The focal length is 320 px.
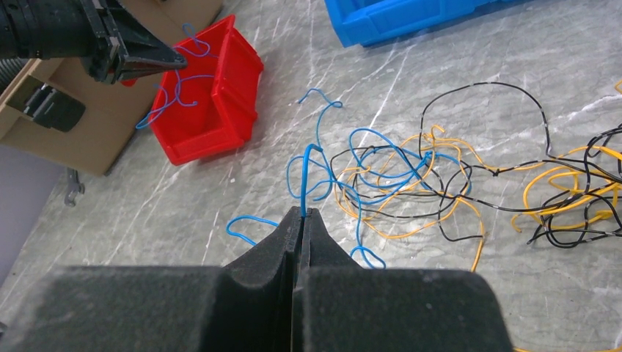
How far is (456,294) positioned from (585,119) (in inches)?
11.50

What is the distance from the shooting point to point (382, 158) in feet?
1.031

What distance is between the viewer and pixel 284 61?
456 millimetres

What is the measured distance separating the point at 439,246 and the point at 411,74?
18.6cm

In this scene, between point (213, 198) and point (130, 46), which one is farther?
point (213, 198)

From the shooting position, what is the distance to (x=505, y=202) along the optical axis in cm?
24.6

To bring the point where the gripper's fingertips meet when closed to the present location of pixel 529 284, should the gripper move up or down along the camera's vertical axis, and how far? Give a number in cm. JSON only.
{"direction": "down", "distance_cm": 5.8}

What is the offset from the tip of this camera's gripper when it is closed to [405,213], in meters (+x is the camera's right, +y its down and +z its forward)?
(0.084, 0.016, 0.131)

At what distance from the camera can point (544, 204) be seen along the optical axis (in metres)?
0.231

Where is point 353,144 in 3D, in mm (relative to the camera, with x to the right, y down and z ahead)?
(39, -32, 339)

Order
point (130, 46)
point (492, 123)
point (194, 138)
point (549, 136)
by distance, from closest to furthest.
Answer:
point (549, 136), point (492, 123), point (130, 46), point (194, 138)

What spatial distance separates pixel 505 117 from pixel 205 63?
0.416 m

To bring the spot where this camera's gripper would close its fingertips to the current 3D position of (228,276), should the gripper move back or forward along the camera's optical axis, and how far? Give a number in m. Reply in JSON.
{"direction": "back", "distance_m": 0.110}

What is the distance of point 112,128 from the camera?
0.543m

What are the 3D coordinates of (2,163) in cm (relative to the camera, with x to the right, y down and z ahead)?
(-61.8, -2.2, 62.0)

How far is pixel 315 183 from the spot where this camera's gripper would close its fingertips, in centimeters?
19.2

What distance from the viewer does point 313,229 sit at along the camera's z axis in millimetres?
112

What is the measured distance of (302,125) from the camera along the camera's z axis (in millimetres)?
386

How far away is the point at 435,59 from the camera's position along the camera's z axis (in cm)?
33.4

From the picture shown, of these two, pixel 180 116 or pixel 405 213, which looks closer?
pixel 405 213

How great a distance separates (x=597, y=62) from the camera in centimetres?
25.6

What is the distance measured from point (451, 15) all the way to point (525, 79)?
102mm

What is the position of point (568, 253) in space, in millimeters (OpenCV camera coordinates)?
(172, 54, 215)

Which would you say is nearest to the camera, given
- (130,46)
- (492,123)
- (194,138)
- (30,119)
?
(492,123)

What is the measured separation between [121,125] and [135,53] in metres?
0.254

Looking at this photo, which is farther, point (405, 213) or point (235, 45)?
point (235, 45)

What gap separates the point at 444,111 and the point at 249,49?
0.280 meters
